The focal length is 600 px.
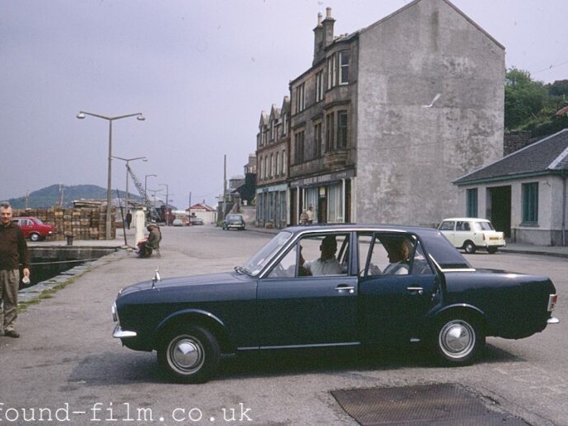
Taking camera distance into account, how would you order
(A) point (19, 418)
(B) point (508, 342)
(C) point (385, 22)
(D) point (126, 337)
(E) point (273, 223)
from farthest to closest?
(E) point (273, 223) > (C) point (385, 22) > (B) point (508, 342) > (D) point (126, 337) > (A) point (19, 418)

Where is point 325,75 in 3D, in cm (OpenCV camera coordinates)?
(294, -980, 4288)

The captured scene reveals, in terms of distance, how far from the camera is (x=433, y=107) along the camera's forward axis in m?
38.7

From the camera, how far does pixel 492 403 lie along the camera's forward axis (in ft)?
16.6

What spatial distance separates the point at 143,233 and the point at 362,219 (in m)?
15.0

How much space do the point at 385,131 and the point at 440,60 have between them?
586 centimetres

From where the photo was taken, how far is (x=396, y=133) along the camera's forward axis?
38553 mm

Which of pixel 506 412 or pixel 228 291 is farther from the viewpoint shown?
pixel 228 291

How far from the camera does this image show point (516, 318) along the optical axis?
20.7ft

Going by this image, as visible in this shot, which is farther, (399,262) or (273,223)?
(273,223)

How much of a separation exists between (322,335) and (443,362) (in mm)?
1324

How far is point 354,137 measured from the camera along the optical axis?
38.8 m

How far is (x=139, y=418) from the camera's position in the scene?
4778mm

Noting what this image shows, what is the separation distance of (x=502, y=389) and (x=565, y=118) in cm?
4097

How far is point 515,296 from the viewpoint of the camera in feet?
20.7

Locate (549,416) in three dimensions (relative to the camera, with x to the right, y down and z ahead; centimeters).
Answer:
(208, 160, 472)

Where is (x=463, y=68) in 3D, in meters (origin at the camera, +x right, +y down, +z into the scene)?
(11.68, -9.39, 39.13)

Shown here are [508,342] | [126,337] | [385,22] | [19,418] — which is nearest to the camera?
[19,418]

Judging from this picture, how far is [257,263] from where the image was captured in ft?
20.8

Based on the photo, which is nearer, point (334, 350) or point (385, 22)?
point (334, 350)

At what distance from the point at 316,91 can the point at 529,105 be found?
2920cm

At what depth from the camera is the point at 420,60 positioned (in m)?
38.7

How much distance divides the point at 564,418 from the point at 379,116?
34.9 metres
